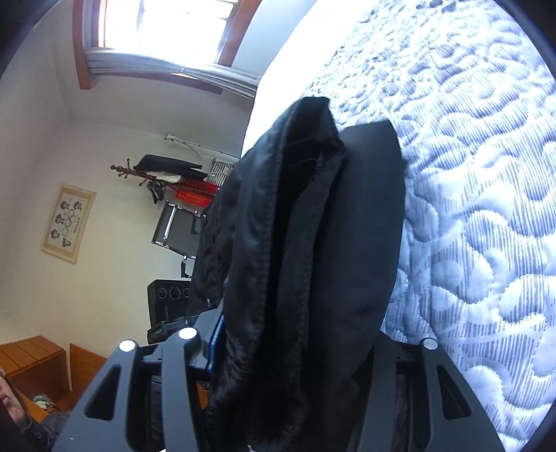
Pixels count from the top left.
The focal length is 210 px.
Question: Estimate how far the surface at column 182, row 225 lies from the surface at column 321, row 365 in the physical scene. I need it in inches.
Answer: 78.4 inches

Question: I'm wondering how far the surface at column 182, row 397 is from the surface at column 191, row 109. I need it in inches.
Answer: 106.5 inches

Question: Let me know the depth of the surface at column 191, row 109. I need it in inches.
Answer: 79.8 inches

